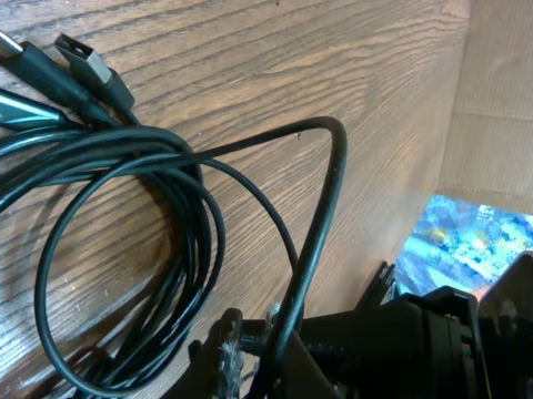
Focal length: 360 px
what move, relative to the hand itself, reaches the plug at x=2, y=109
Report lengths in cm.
Left 7.4 cm, then up 5.0 cm, then forward 3.5 cm.
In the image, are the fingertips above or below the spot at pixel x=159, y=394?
Above.
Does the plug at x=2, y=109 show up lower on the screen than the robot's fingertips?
No.
